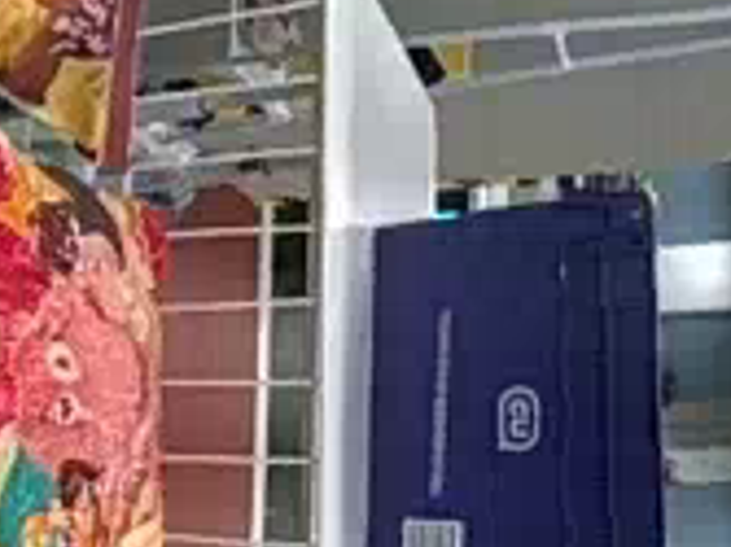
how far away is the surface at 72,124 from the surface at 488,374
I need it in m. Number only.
0.90
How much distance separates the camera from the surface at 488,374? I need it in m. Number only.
1.16
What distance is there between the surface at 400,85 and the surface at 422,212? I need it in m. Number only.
0.20
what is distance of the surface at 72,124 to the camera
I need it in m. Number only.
0.31
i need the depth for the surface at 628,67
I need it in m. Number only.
2.15
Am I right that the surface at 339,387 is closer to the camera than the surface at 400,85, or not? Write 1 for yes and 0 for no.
1
